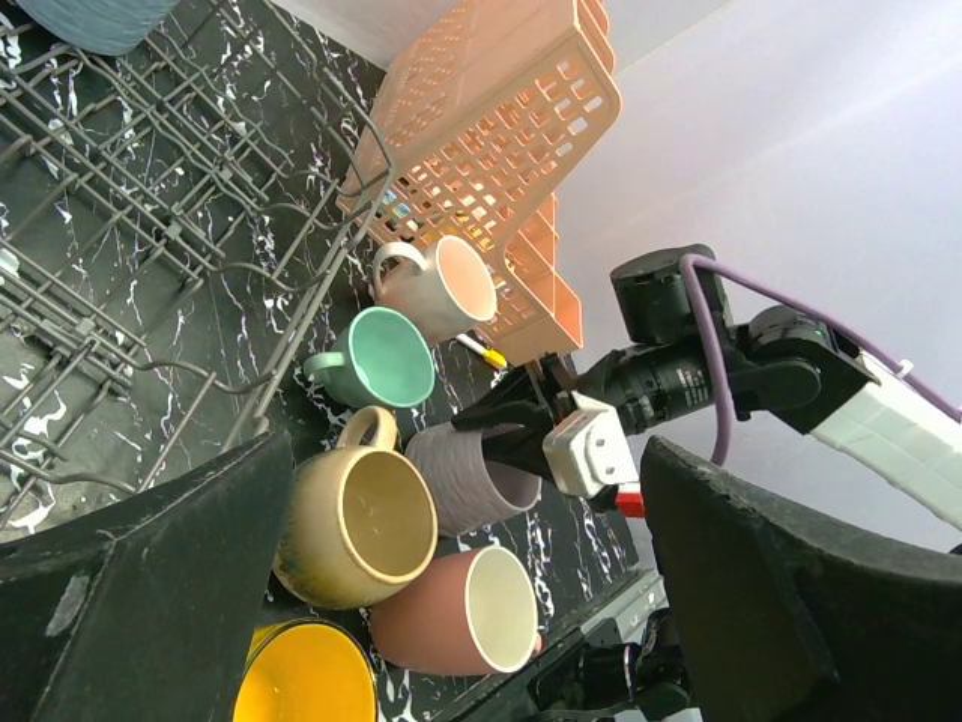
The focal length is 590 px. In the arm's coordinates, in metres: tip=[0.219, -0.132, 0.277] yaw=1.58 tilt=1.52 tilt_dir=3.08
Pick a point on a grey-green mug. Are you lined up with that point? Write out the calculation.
Grey-green mug: pixel (379, 364)
Where the gripper would land, going straight down: (36, 593)
Offset right in the picture ~ 0.179 m
Offset up in the picture ~ 0.225 m
Picture right, in the arm's axes = (cos(yaw), sin(yaw)) = (cos(1.58), sin(1.58)) = (-0.009, 1.000)
Picture up, in the arm's axes = (-sin(yaw), cos(yaw)) = (-1.000, -0.009)
Move = offset right * picture right + offset up * picture up = 0.179 * (-0.009, 1.000) + 0.225 * (-1.000, -0.009) = (-0.227, 0.177) m
Goal = tip + move = (0.219, -0.132) + (-0.227, 0.177) = (-0.008, 0.045) m
Length of the move = sqrt((-0.227)**2 + 0.177**2) = 0.288 m
Lined up (within 0.02 m)? 0.288 >= 0.02, so no
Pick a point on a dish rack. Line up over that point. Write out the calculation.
Dish rack: pixel (185, 224)
Where the gripper would land, going straight down: (36, 593)
Offset right in the picture ~ -0.006 m (measured in the arm's xy plane; from this camera angle, the point appears right of the landing spot)
Offset up in the picture ~ 0.249 m
Picture right, in the arm's axes = (cos(yaw), sin(yaw)) = (cos(1.58), sin(1.58)) = (-0.009, 1.000)
Picture up, in the arm's axes = (-sin(yaw), cos(yaw)) = (-1.000, -0.009)
Move = offset right * picture right + offset up * picture up = -0.006 * (-0.009, 1.000) + 0.249 * (-1.000, -0.009) = (-0.249, -0.008) m
Goal = tip + move = (0.219, -0.132) + (-0.249, -0.008) = (-0.030, -0.140) m
Length of the move = sqrt((-0.249)**2 + (-0.008)**2) = 0.249 m
Lined up already (within 0.02 m)? 0.249 >= 0.02, so no
